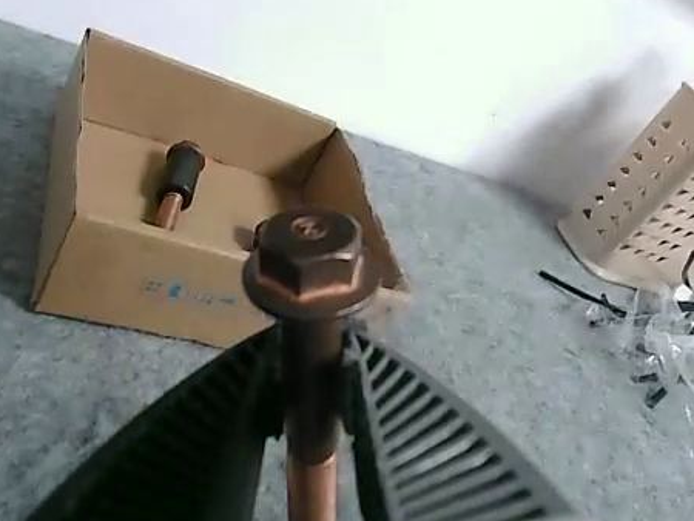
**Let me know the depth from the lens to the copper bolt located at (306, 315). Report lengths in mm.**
99mm

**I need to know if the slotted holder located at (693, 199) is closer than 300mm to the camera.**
No

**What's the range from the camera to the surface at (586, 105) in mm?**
609mm

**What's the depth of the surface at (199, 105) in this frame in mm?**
382mm

